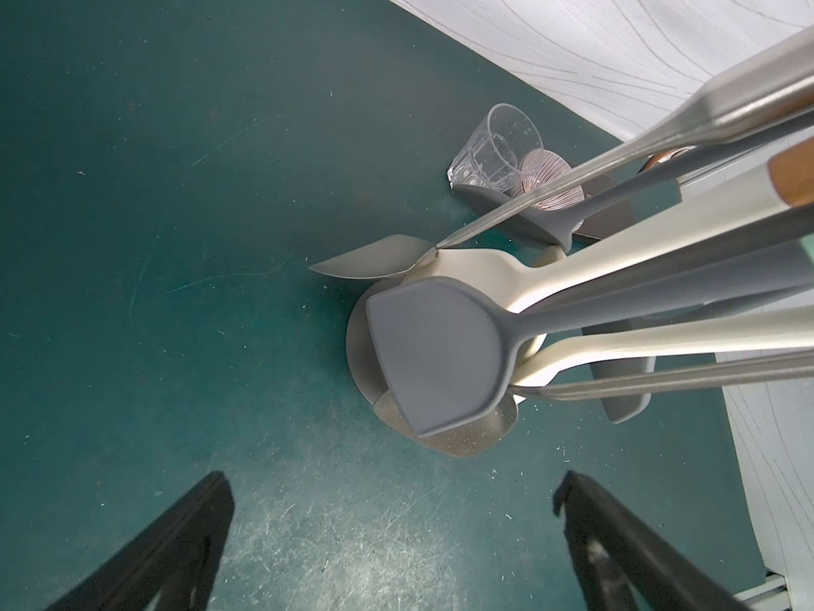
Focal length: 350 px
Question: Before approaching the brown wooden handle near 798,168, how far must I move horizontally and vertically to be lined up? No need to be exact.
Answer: right by 10 centimeters, up by 8 centimeters

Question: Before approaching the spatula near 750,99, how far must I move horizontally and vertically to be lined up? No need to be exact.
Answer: right by 11 centimeters, up by 9 centimeters

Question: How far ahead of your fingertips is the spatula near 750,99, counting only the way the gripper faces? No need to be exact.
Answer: 5 centimeters

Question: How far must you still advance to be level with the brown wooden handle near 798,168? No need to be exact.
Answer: 3 centimeters

